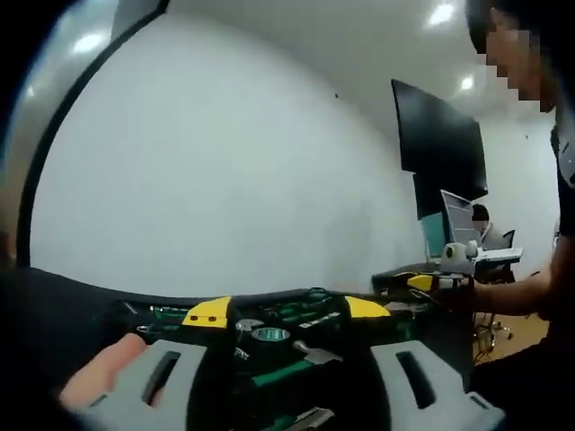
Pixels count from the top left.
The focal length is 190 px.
(1) How far is the toolbox @ (269, 337) from where the picture was taken in centimeters? Number only.
Solution: 21.5
(2) How far does point (184, 277) lie from the point of view of this shot in centimeters? Number only.
Solution: 53.0
(3) For this image, is the camera closer to point (357, 141) or not, when compared with point (304, 148)? Yes or no?
Solution: no
(4) What's the camera depth reading for point (218, 164) in centimeters? Number only.
Solution: 67.2
(5) If I'm looking through this camera, how far away is point (349, 197) in centimeters? Number only.
Solution: 119.9
(6) What is the distance between the camera and point (179, 246) in centimeters? Number only.
Solution: 53.9
(7) What's the camera depth reading for point (334, 232) in centimeters? Number only.
Solution: 105.3
